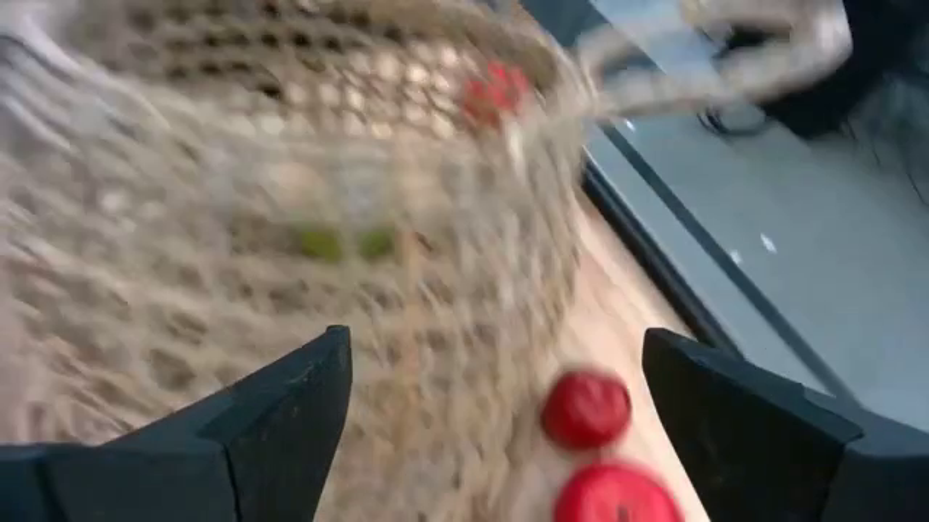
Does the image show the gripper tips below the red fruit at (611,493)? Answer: No.
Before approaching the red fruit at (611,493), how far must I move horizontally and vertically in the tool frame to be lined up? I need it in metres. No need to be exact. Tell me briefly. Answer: Go 0.08 meters to the right and 0.17 meters down.
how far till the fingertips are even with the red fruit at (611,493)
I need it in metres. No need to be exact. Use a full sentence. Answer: The approach-axis offset between the TCP and the red fruit at (611,493) is 0.11 meters.
